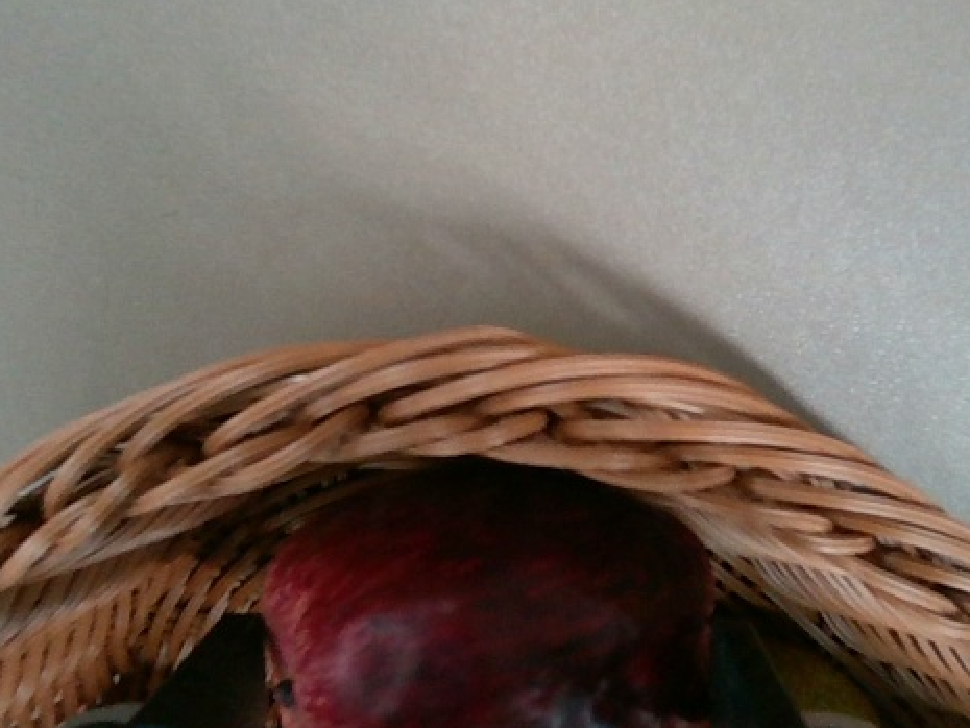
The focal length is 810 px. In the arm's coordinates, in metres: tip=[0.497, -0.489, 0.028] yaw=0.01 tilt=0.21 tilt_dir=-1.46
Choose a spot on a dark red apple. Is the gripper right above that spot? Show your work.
Dark red apple: at (489, 658)
Spot straight below the gripper: (491, 576)
Error right in the image ≈ 0.002 m
Error up in the image ≈ 0.029 m (as if seen from straight overhead; perspective puts the point's pixel below the landing spot)
Image right, in the arm's axes = (cos(yaw), sin(yaw)) = (cos(0.01), sin(0.01)) = (1.000, 0.010)
Image up, in the arm's axes = (-sin(yaw), cos(yaw)) = (-0.010, 1.000)
Move = error right × image right + error up × image up = 0.002 × (1.000, 0.010) + 0.029 × (-0.010, 1.000) = (0.002, 0.029) m
New position = tip + move = (0.497, -0.489) + (0.002, 0.029) = (0.499, -0.460) m
Length of the move = √(0.002² + 0.029²) = 0.029 m
Lined up (within 0.02 m)? 0.029 ≥ 0.02, so no
